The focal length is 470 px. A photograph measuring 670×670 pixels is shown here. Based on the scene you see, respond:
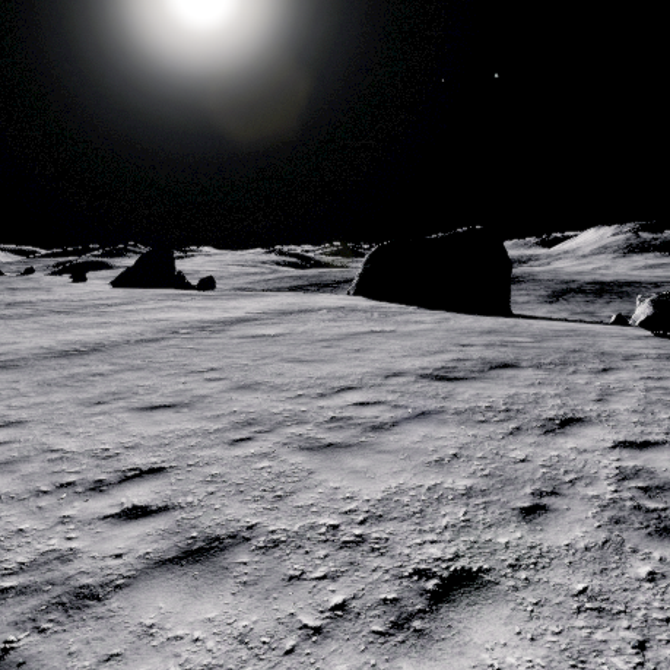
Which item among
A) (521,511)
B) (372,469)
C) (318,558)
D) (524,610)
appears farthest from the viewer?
(372,469)

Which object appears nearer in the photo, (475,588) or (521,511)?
(475,588)

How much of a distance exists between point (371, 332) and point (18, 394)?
32.4ft

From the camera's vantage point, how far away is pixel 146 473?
237 inches

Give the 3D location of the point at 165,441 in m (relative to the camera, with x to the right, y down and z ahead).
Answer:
(-2.45, 1.57, 7.12)

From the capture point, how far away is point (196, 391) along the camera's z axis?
32.3 ft

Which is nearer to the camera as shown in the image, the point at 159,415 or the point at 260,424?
the point at 260,424

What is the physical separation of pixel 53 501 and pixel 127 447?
1.54 metres

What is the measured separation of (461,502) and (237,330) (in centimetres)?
1458

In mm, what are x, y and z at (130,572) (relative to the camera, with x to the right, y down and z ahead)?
(-1659, 1957, 4030)

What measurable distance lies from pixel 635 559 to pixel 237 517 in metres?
3.54

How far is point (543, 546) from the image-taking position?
12.5 feet

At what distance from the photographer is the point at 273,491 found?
17.2 ft

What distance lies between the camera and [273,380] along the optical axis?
1034 centimetres

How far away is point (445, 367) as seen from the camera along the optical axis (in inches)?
422

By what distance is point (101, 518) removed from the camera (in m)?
4.98

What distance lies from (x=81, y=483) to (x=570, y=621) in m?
5.40

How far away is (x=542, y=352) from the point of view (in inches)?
467

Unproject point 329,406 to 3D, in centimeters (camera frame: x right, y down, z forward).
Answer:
(-7, 125, 820)

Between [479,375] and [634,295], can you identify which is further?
[634,295]

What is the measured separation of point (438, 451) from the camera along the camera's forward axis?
593 cm

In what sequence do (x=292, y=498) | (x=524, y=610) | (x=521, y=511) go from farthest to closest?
(x=292, y=498)
(x=521, y=511)
(x=524, y=610)

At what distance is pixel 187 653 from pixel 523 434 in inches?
189
